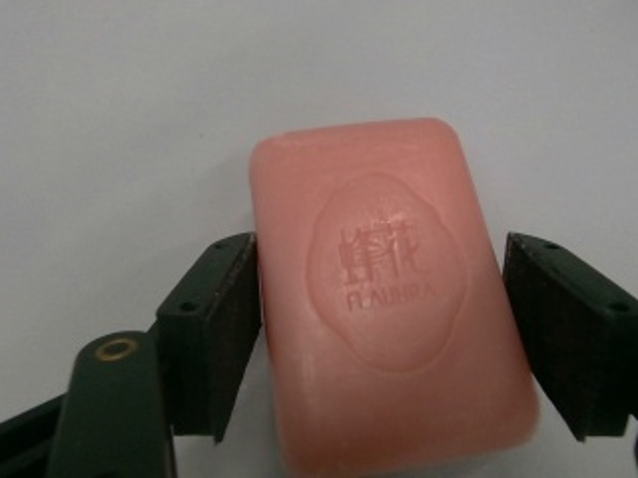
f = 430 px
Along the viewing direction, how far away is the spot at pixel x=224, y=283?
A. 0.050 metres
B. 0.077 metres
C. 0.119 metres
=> B
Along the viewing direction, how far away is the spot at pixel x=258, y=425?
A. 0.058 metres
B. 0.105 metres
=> B
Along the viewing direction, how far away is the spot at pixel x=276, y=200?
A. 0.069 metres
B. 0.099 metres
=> B
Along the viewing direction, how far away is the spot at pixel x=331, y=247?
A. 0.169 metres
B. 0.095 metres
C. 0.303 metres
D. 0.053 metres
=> B
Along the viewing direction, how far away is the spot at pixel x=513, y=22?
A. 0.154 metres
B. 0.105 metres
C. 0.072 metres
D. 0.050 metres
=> A
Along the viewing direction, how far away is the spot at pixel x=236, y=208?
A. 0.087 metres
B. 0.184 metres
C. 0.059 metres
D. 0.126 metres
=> D
